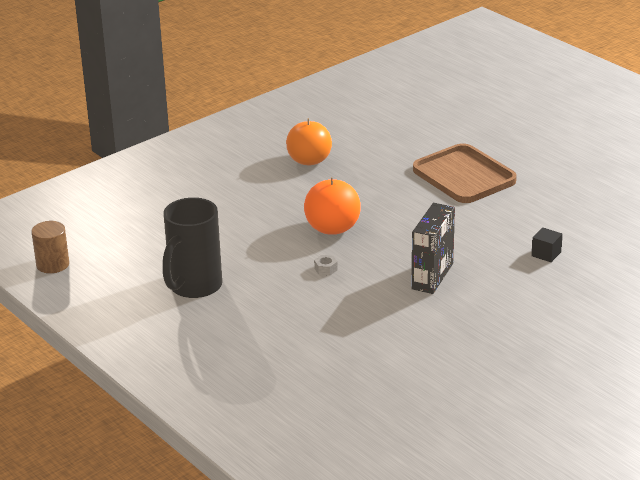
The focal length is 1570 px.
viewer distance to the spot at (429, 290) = 1.9 m
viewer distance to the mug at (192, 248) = 1.9 m
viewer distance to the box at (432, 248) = 1.9 m
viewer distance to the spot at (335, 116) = 2.3 m
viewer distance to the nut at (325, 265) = 2.0 m
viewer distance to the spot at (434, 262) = 1.9 m
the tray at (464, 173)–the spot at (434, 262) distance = 0.3 m
